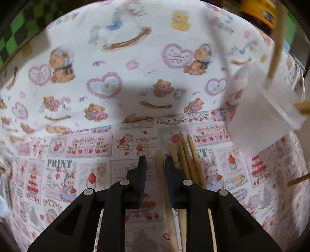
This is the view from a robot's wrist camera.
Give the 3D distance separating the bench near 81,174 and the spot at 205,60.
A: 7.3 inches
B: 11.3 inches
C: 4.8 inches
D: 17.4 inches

A: 7.3 inches

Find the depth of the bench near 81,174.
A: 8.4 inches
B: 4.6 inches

B: 4.6 inches

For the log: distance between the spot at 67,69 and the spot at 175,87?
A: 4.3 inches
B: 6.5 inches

A: 4.3 inches

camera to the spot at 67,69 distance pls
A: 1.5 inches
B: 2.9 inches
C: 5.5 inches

B: 2.9 inches

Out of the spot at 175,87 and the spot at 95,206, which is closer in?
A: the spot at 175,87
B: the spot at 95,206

B: the spot at 95,206

